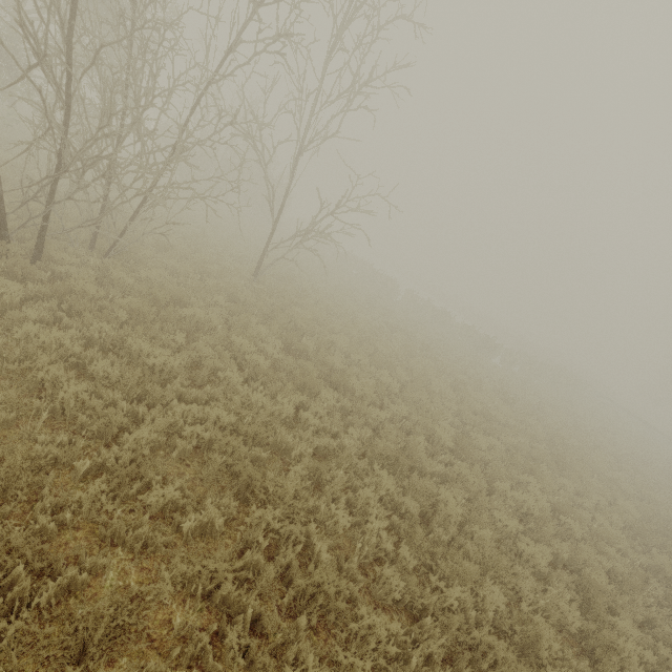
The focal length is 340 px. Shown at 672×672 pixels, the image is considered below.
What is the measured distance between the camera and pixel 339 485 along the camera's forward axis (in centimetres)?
575

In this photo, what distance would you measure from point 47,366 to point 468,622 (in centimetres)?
711

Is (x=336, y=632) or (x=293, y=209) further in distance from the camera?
(x=293, y=209)

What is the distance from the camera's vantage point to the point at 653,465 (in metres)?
18.4

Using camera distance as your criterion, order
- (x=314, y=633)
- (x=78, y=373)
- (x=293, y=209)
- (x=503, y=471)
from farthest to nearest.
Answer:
(x=293, y=209) > (x=503, y=471) > (x=78, y=373) > (x=314, y=633)

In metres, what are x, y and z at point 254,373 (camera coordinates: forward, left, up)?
(8.02, 1.94, -0.89)

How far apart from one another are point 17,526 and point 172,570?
1664 millimetres

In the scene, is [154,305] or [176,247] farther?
[176,247]

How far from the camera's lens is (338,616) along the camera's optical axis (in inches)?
163

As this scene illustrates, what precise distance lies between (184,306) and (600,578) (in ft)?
37.8

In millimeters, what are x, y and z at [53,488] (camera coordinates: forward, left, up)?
(3990, 3361, -1814)

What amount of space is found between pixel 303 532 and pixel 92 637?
240 cm

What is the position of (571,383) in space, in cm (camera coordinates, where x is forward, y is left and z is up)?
(2747, -1927, -391)

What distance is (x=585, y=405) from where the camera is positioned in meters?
26.2

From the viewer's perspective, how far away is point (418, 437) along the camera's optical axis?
8.54m

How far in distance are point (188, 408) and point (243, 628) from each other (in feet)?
10.6

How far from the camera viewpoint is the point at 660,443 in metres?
30.4

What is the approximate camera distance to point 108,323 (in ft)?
22.6

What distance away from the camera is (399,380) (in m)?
11.7

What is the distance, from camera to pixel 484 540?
6.47 metres

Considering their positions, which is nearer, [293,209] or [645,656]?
[645,656]

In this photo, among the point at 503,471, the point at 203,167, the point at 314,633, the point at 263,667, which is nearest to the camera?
the point at 263,667
